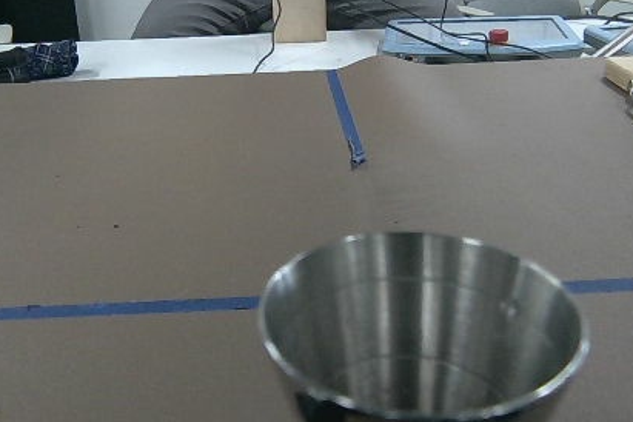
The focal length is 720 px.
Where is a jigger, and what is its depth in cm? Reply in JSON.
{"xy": [425, 350], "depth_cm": 13.1}
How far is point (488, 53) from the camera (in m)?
1.06
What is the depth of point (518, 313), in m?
0.12
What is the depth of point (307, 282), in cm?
12.3
